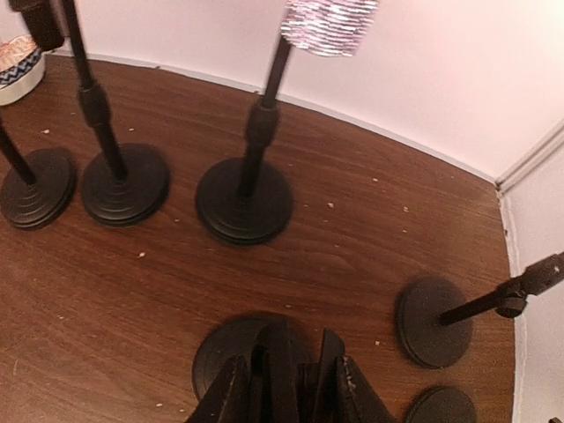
**Question:** From the viewpoint of this shot, is the spot at pixel 378,80 under 20 inches away?
[A] No
[B] Yes
**Answer:** B

**Question:** How far is the spot at pixel 65,100 from the empty black stand located at 221,348?
[A] 24.3 inches
[B] 16.7 inches
**Answer:** B

**Question:** For this image, determine the depth of the spot at pixel 33,116.
[A] 13.0 inches
[B] 27.6 inches
**Answer:** A

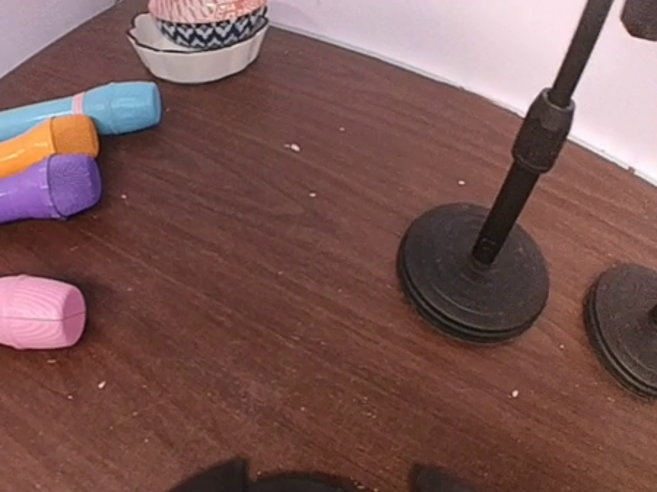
**Question:** From the viewpoint of this shot, is the separate stand located at 473,278 under 5.5 inches away?
[A] Yes
[B] No
**Answer:** B

**Question:** How far is the separate stand located at 473,278 from the spot at pixel 168,35?
[A] 13.6 inches
[B] 22.9 inches
**Answer:** A

**Question:** For this image, determine the depth of the spot at pixel 200,406.
[A] 19.8 inches
[B] 10.4 inches
**Answer:** B

